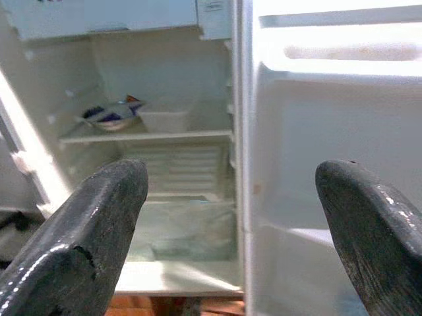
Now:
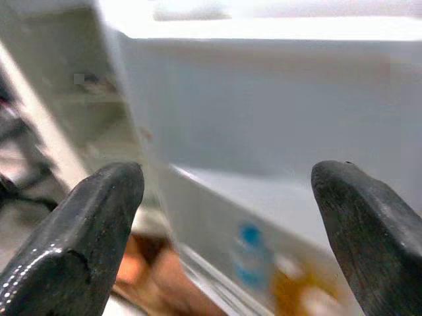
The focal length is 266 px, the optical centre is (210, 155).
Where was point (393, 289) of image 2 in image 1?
on the gripper
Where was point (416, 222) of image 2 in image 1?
on the gripper
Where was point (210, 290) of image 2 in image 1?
out of view
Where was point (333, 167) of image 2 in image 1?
on the gripper
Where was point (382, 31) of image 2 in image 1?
out of view
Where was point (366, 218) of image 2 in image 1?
on the gripper
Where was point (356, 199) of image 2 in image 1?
on the gripper
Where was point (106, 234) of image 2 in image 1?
on the gripper
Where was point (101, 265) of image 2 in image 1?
on the gripper
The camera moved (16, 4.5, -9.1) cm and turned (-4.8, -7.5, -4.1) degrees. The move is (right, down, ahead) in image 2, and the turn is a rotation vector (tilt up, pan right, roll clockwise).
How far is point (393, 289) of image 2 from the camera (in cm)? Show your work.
Same point in image 1: it moves with the camera, so can't triangulate
Depth by eye ≈ 6.1 cm
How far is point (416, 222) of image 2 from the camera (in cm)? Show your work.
Same point in image 1: it moves with the camera, so can't triangulate
Depth by eye ≈ 6.0 cm
